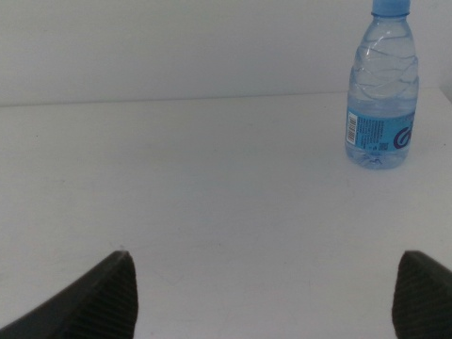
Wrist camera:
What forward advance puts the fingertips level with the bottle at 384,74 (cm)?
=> Approximately 30.0 cm.
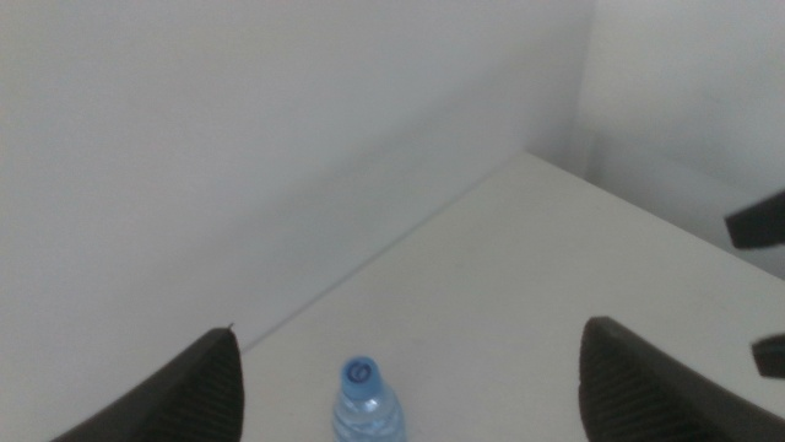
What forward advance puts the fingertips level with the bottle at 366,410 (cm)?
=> Approximately 25.8 cm.
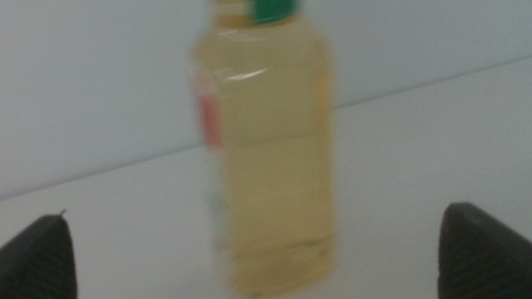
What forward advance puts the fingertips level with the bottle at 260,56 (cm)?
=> Approximately 14.0 cm.
